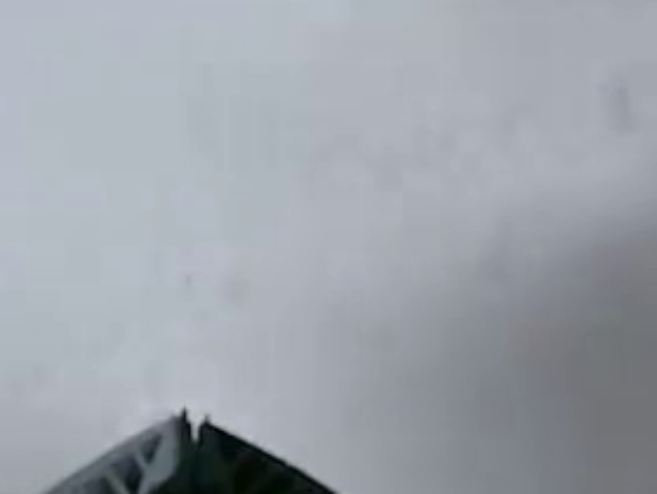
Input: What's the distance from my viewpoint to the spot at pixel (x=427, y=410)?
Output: ~20.1 cm
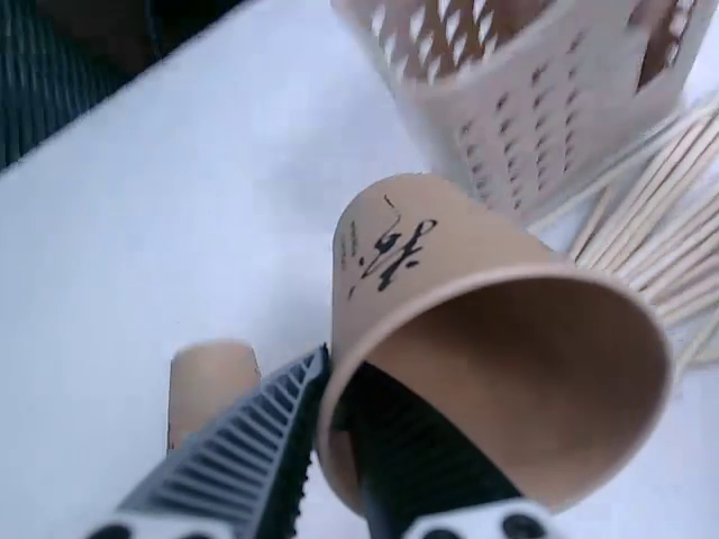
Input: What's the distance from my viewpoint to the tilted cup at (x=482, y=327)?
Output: ~18.4 cm
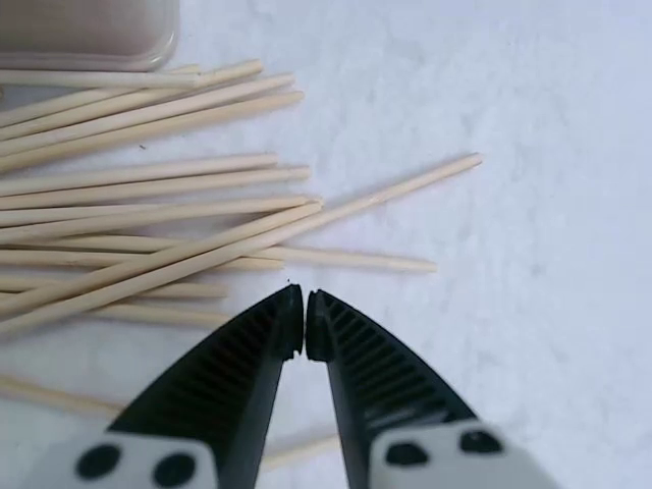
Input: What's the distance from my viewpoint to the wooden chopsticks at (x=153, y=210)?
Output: ~17.5 cm
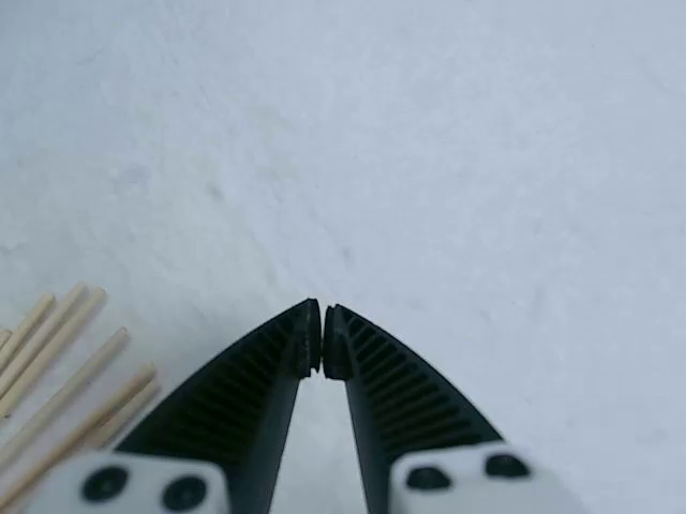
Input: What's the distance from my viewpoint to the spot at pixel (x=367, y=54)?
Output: ~24.0 cm
